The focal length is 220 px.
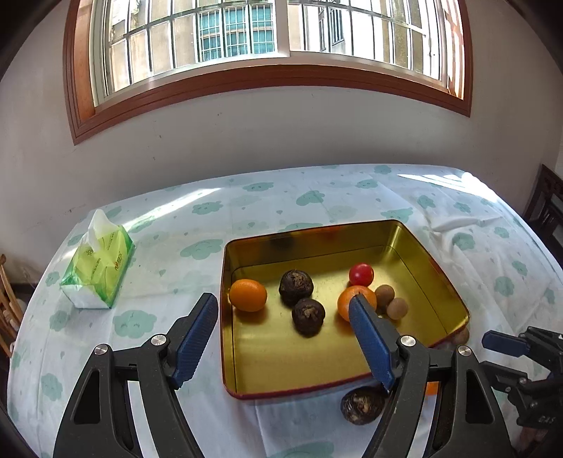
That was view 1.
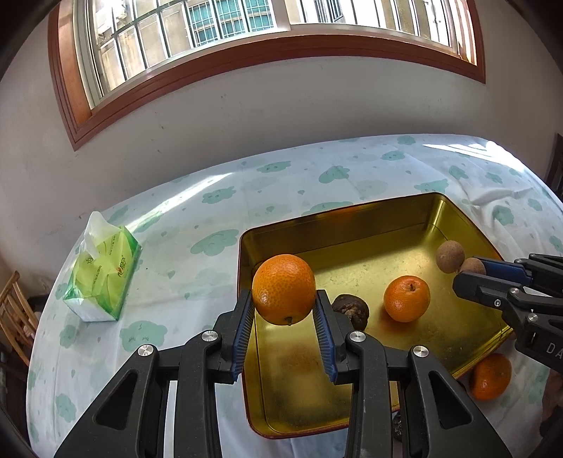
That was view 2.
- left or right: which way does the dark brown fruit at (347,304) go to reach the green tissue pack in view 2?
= left
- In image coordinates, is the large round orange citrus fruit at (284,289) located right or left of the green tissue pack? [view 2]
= right
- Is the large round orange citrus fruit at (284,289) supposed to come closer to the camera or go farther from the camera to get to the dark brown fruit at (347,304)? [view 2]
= farther
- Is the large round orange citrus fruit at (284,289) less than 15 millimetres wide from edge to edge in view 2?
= No
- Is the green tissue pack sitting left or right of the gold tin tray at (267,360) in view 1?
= left
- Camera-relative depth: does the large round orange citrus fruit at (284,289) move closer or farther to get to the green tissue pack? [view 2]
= farther
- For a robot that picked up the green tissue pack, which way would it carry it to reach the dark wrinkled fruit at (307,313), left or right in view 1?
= right
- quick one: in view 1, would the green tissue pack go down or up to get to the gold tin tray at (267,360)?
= down
